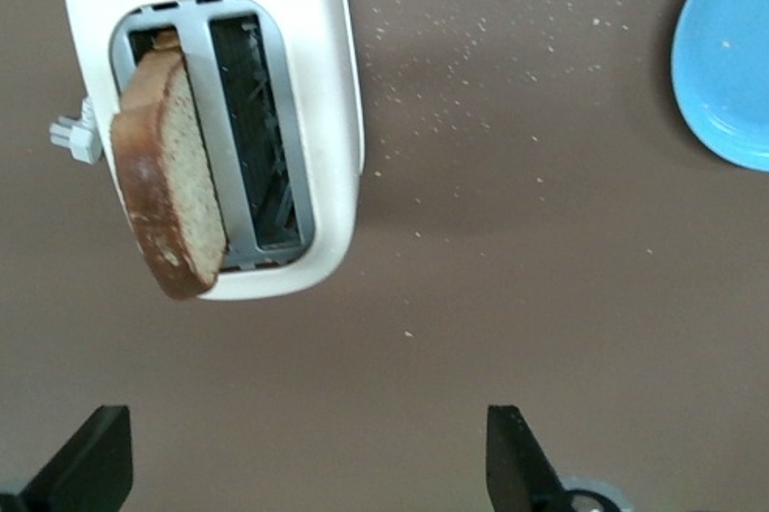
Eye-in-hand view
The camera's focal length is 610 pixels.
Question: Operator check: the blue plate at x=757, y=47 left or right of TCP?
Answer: It's right for the blue plate at x=757, y=47.

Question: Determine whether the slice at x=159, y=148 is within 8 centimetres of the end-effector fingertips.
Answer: No.

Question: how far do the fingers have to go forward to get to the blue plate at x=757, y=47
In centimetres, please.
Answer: Something like 28.8 centimetres.

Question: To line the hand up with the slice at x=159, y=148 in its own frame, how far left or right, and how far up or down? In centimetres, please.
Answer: It's 6.8 centimetres to the left and 7.2 centimetres up.

